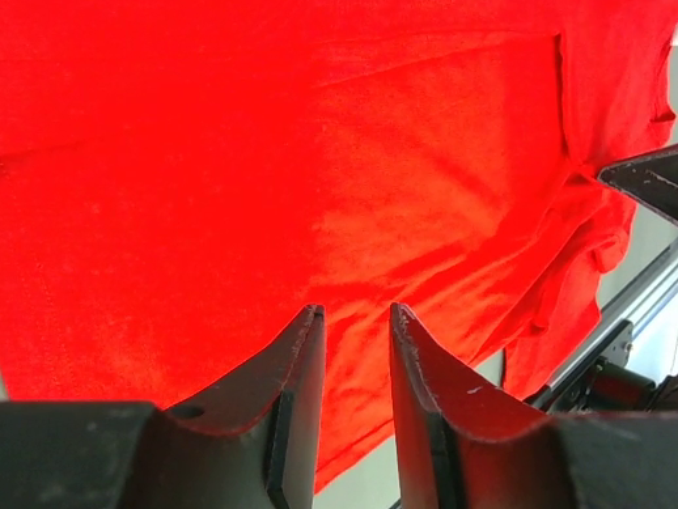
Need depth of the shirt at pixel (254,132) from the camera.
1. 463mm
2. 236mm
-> 2.
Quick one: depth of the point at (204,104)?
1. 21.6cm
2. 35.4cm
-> 1.
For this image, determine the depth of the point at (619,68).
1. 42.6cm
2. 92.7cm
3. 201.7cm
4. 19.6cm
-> 1.
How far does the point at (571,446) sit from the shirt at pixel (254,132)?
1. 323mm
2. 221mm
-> 2.
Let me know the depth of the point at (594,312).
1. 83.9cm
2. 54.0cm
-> 2.
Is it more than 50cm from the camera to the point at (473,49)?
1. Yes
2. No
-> 2.
